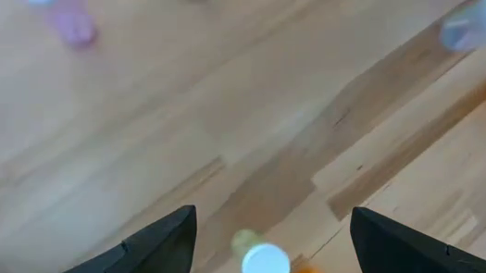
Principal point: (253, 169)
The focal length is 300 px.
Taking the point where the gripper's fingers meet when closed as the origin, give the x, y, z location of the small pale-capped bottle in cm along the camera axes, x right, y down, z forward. (-0.3, 3.6, 5.9)
